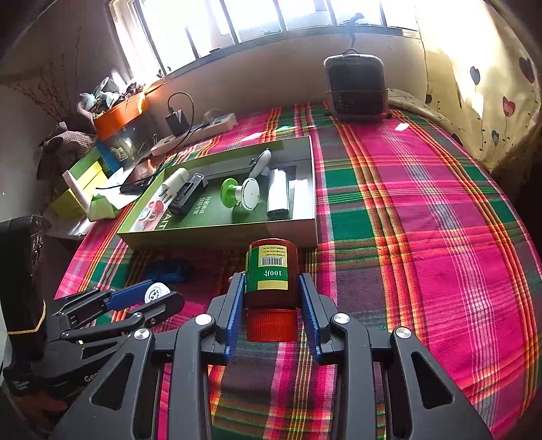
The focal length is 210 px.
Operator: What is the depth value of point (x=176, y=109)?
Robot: Roughly 58.3 cm from the viewpoint.
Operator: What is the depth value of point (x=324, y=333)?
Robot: Roughly 7.1 cm from the viewpoint.
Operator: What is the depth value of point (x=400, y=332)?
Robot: Roughly 6.3 cm from the viewpoint.
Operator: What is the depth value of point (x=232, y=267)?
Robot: Roughly 18.5 cm from the viewpoint.
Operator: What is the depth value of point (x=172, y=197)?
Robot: Roughly 28.6 cm from the viewpoint.
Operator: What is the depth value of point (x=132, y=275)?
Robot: Roughly 21.3 cm from the viewpoint.
